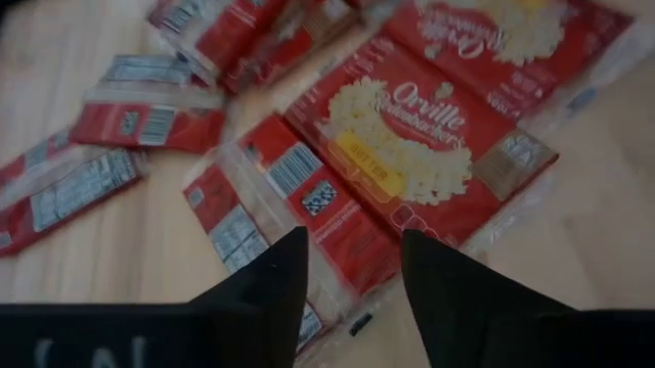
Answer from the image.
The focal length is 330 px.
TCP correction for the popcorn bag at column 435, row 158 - 57 millimetres to the right, then 0 millimetres up
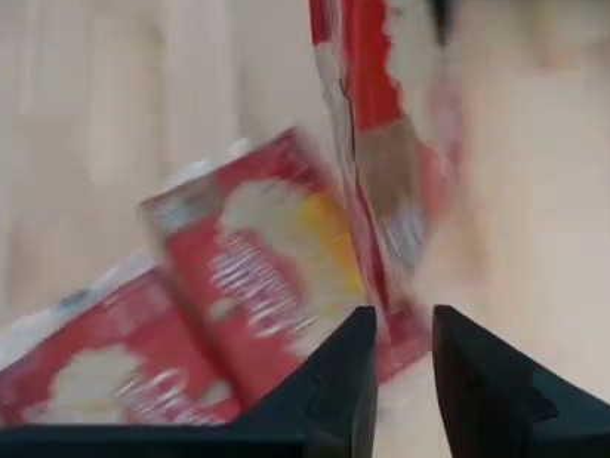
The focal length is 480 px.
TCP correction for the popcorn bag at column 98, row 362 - 147 millimetres to the left, then 88 millimetres down
